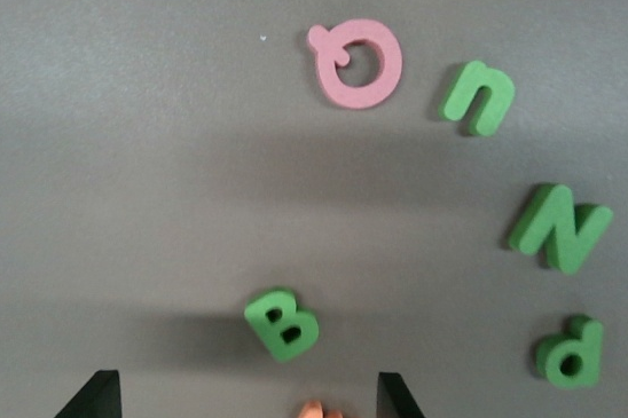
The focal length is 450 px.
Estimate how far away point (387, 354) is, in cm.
20.7
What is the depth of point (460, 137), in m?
0.18
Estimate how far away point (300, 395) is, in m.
0.21
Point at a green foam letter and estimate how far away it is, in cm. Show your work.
Location: (568, 231)
Edges: (526, 210), (594, 245)
Apparent size = √((594 - 526)² + (245 - 210)²) = 76 px
Real size ≈ 3.2 cm
Distance from the camera = focal length · real size / apparent size = 450 · 3.2 / 76 = 18.9 cm
